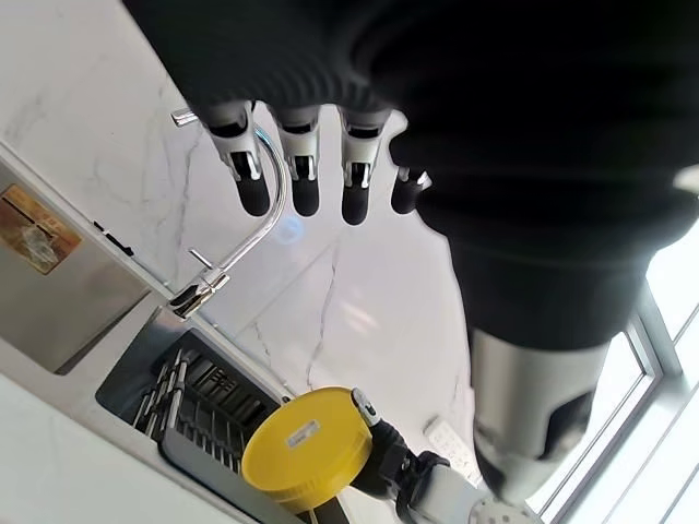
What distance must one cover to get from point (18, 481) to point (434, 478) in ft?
1.00

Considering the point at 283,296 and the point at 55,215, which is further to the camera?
the point at 283,296

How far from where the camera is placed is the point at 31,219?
48.8 cm

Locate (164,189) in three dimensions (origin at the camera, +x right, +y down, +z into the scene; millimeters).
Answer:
(-359, -176, 643)

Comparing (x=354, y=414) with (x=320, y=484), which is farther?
(x=354, y=414)

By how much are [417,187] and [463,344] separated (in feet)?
2.93

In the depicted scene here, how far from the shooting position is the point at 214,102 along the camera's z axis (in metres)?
0.08

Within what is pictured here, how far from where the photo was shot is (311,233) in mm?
760

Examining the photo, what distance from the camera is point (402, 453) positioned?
14.25 inches

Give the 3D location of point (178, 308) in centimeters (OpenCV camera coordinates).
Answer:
(-28.5, 4.1, 55.0)

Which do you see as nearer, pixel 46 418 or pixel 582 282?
pixel 582 282

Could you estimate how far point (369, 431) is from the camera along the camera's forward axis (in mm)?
410

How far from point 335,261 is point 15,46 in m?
0.66

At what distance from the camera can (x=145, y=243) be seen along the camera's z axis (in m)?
0.64

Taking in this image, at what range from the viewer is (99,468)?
197 mm

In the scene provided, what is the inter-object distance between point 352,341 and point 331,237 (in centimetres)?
26.0

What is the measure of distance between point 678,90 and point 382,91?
0.04m

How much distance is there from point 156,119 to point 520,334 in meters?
0.75

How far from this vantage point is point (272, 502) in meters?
0.30

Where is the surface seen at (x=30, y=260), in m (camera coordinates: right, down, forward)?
(-0.471, -0.033, 0.492)

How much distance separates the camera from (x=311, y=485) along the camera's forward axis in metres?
0.37

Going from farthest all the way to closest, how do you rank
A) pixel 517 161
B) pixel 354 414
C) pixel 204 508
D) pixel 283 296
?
pixel 283 296, pixel 354 414, pixel 204 508, pixel 517 161

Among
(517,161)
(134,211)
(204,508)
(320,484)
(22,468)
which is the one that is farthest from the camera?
(134,211)
